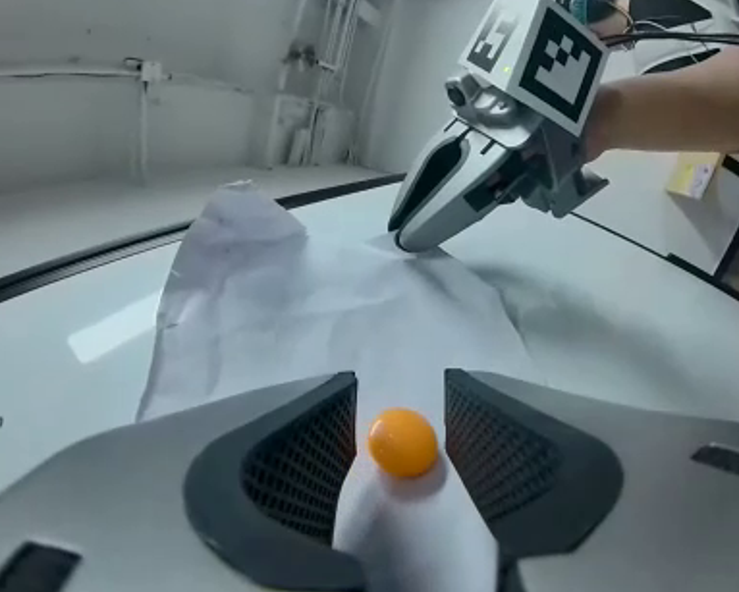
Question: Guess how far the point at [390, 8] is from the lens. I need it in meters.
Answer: 1.566

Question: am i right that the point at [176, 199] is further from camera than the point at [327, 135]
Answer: no

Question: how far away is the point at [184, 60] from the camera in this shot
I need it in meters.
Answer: 1.030

